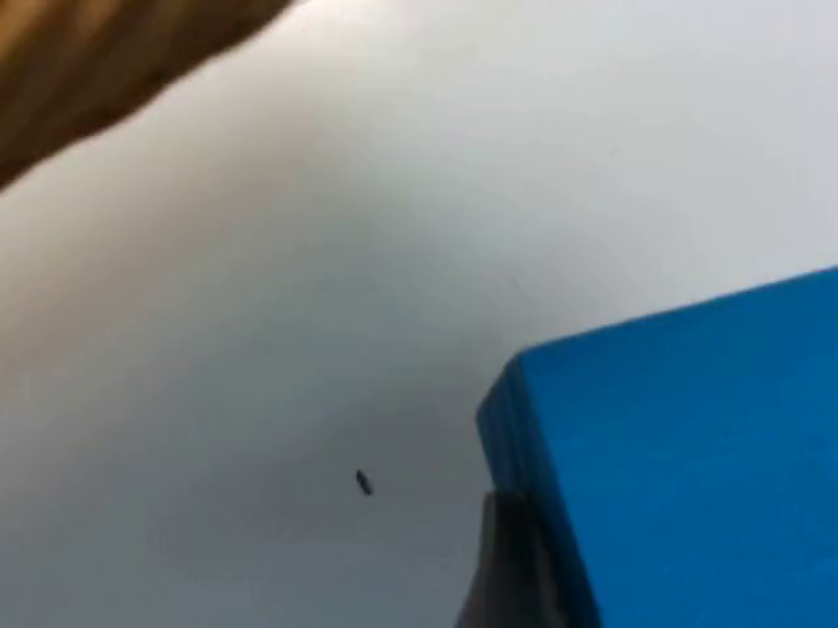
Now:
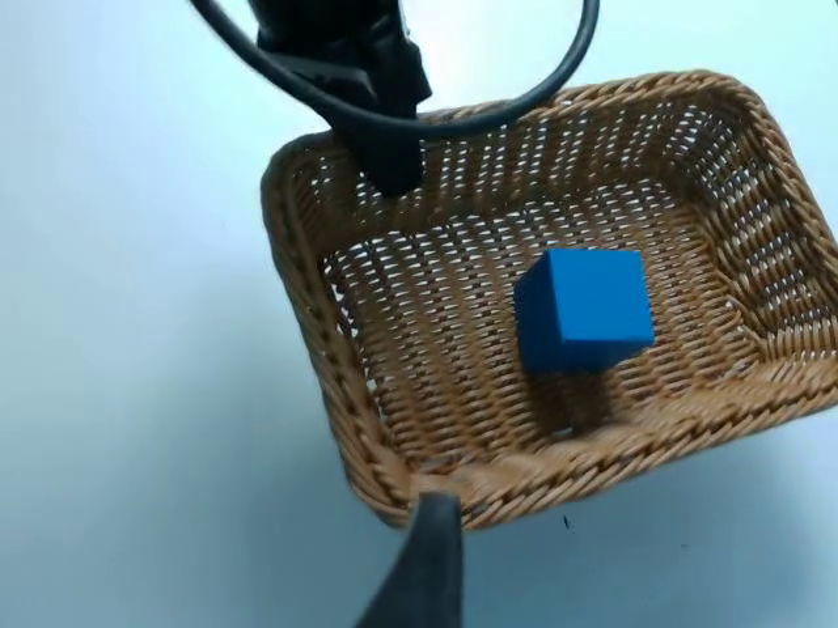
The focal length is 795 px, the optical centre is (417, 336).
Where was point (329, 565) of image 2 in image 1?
out of view
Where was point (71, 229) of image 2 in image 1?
out of view
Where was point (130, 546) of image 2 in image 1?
out of view
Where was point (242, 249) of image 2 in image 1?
out of view
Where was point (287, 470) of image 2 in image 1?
out of view
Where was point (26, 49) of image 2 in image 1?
out of view
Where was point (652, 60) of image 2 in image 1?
out of view
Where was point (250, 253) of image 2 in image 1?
out of view
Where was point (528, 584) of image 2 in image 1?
out of view
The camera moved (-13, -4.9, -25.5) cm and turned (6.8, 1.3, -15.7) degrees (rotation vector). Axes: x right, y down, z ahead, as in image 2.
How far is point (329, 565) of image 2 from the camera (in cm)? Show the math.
Same point in image 1: out of view, so can't triangulate
Estimated depth ≈ 43.6 cm
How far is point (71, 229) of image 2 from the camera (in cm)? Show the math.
Same point in image 1: out of view, so can't triangulate
Estimated depth ≈ 48.5 cm
